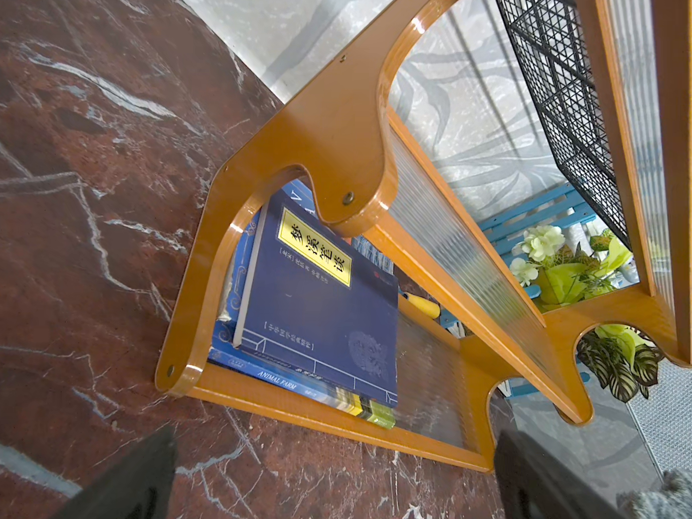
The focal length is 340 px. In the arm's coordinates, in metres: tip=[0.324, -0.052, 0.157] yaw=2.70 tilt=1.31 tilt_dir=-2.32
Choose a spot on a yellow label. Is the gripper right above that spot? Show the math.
Yellow label: pixel (295, 232)
Spot straight below the gripper: (113, 499)
Offset right in the picture ~ 0.053 m
Offset up in the picture ~ 0.176 m
Picture right, in the arm's axes = (cos(yaw), sin(yaw)) = (cos(2.70), sin(2.70)) = (-0.904, 0.427)
Picture up, in the arm's axes = (-sin(yaw), cos(yaw)) = (-0.427, -0.904)
Move = offset right * picture right + offset up * picture up = 0.053 * (-0.904, 0.427) + 0.176 * (-0.427, -0.904) = (-0.123, -0.136) m
Goal = tip + move = (0.324, -0.052) + (-0.123, -0.136) = (0.201, -0.188) m
Distance to move = sqrt((-0.123)**2 + (-0.136)**2) = 0.183 m
Lined up (within 0.02 m)? 0.183 >= 0.02, so no
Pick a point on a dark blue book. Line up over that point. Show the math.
Dark blue book: pixel (318, 307)
Spot straight below the gripper: (113, 499)
Offset right in the picture ~ 0.090 m
Offset up in the picture ~ 0.128 m
Picture right, in the arm's axes = (cos(yaw), sin(yaw)) = (cos(2.70), sin(2.70)) = (-0.904, 0.427)
Picture up, in the arm's axes = (-sin(yaw), cos(yaw)) = (-0.427, -0.904)
Move = offset right * picture right + offset up * picture up = 0.090 * (-0.904, 0.427) + 0.128 * (-0.427, -0.904) = (-0.136, -0.077) m
Goal = tip + move = (0.324, -0.052) + (-0.136, -0.077) = (0.188, -0.129) m
Distance to move = sqrt((-0.136)**2 + (-0.077)**2) = 0.156 m
Lined up already (within 0.02 m)? 0.156 >= 0.02, so no
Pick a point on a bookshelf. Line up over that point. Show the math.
Bookshelf: pixel (335, 138)
Spot straight below the gripper: (113, 499)
Offset right in the picture ~ -0.006 m (as if seen from straight overhead; perspective puts the point's pixel right of the landing spot)
Offset up in the picture ~ 0.136 m
Picture right, in the arm's axes = (cos(yaw), sin(yaw)) = (cos(2.70), sin(2.70)) = (-0.904, 0.427)
Picture up, in the arm's axes = (-sin(yaw), cos(yaw)) = (-0.427, -0.904)
Move = offset right * picture right + offset up * picture up = -0.006 * (-0.904, 0.427) + 0.136 * (-0.427, -0.904) = (-0.053, -0.126) m
Goal = tip + move = (0.324, -0.052) + (-0.053, -0.126) = (0.271, -0.178) m
Distance to move = sqrt((-0.053)**2 + (-0.126)**2) = 0.137 m
Lined up already (within 0.02 m)? 0.137 >= 0.02, so no
